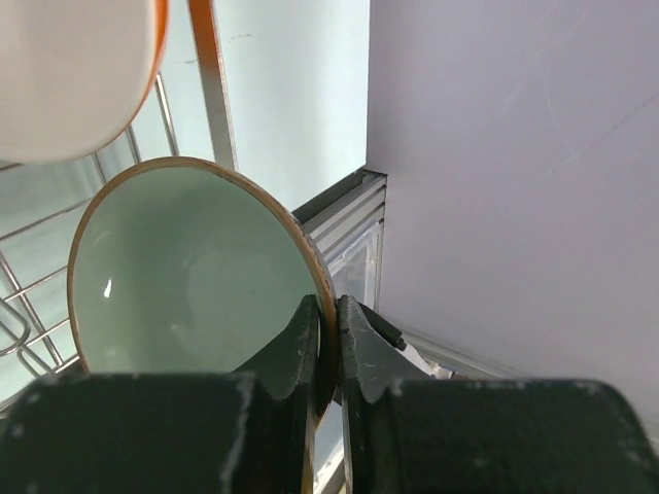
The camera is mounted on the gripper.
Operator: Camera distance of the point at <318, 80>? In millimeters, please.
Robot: Approximately 407 mm
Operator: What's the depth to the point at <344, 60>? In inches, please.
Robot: Approximately 17.1 in
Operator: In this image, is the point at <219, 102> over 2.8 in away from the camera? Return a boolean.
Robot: True
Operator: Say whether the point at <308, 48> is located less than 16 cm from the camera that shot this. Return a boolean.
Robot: False
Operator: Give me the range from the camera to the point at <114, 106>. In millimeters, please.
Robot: Approximately 124 mm
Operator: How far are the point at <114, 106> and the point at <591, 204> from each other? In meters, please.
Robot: Approximately 0.512 m
